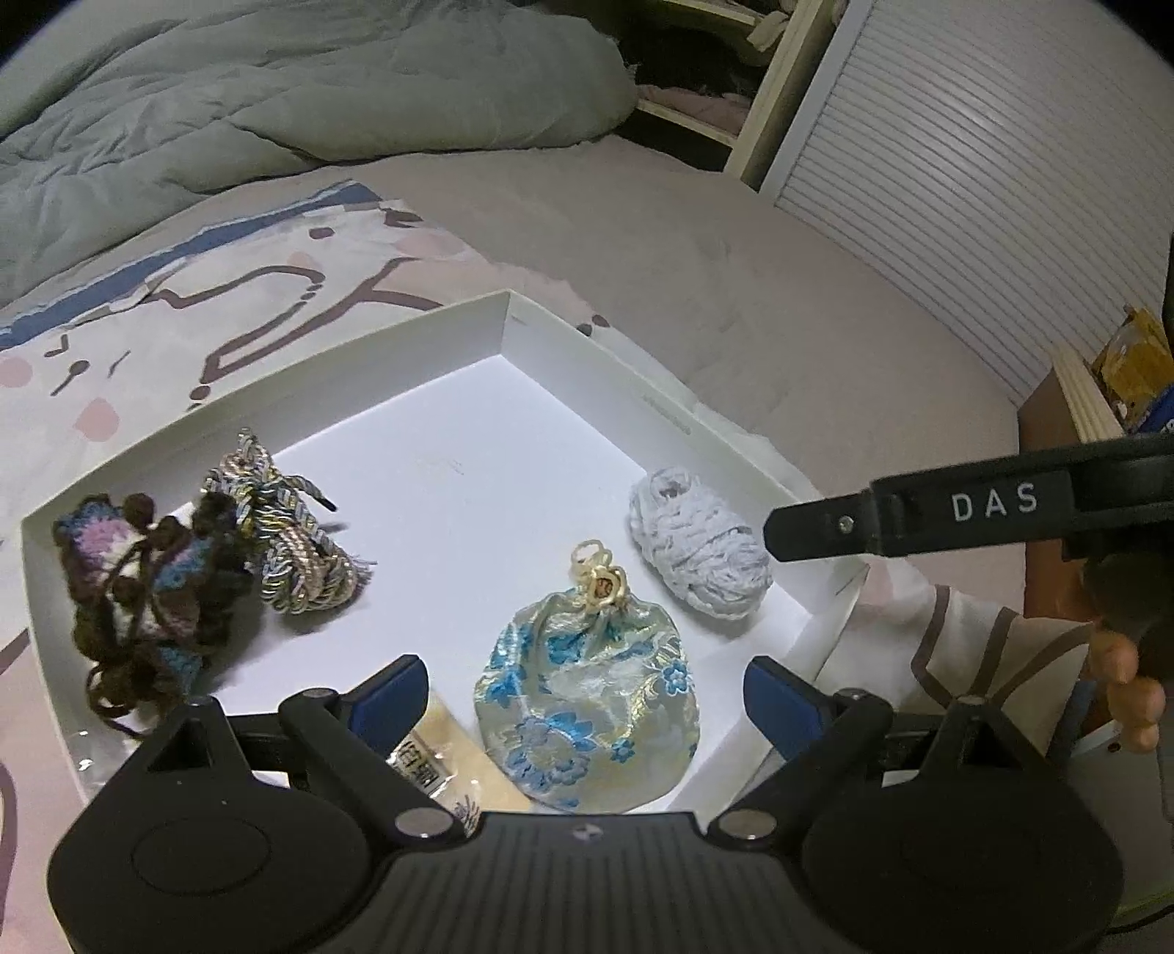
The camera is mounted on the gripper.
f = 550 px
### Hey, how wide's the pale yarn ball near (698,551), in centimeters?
About 4.6 cm across.

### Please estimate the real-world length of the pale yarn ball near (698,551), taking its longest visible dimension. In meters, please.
Around 0.084 m, longest side.

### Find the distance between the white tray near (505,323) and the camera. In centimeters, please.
I'd say 33.6 cm.

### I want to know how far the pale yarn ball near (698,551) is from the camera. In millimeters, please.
Somewhere near 242 mm.

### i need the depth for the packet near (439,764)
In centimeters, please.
About 16.9 cm.

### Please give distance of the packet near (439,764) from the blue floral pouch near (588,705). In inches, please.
That's roughly 2.3 in.

